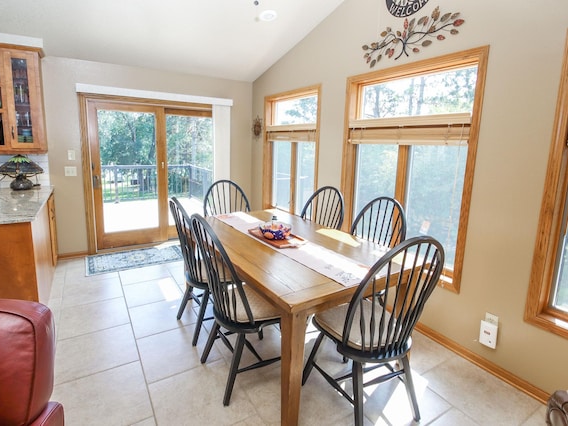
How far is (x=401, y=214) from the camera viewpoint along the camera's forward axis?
2.28 m

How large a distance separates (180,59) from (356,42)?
2.05 metres

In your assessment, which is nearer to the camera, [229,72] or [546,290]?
[546,290]

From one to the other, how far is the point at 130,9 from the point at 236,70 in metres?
1.54

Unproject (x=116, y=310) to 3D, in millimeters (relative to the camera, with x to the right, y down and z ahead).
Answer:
(-1414, 823, 2776)

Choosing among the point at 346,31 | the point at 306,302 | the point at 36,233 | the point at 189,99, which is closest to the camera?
the point at 306,302

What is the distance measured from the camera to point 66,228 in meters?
3.80

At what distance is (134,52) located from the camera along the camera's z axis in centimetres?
358

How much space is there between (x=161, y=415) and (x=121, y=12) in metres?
3.24

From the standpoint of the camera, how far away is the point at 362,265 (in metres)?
1.89

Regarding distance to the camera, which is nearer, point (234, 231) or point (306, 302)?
point (306, 302)

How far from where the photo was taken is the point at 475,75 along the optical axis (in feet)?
7.45

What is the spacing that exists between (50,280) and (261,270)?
248 cm

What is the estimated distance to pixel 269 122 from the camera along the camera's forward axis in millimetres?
4488

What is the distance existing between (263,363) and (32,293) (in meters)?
1.78

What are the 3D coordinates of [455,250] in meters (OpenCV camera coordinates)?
(1.22, 0.27, 2.43)

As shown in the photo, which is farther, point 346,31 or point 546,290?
point 346,31

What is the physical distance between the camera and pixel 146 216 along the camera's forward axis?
14.5ft

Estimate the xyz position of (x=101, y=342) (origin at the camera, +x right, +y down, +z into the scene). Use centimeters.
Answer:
(-130, 92, 233)

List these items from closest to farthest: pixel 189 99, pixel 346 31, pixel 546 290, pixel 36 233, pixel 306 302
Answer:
pixel 306 302
pixel 546 290
pixel 36 233
pixel 346 31
pixel 189 99

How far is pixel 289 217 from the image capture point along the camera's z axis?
3.01 meters

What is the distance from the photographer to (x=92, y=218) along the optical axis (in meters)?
3.93

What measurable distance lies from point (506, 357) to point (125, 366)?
2410 millimetres
